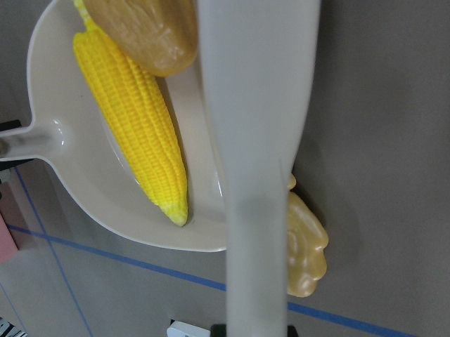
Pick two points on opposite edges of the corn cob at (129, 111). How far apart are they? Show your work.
Physical span ≈ 4.4 cm
Endpoints: (107, 122), (162, 96)
Apparent span = √((162 − 107)² + (122 − 96)²) = 61 px
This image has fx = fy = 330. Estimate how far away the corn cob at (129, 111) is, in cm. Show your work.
Distance = focal length × physical span / apparent span = 330 × 4.4 / 61 = 23.8 cm
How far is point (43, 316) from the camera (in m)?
0.764
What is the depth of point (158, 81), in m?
0.257
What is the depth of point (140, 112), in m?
0.232
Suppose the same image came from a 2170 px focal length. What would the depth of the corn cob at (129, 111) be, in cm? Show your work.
Distance = focal length × physical span / apparent span = 2170 × 4.4 / 61 = 156.5 cm
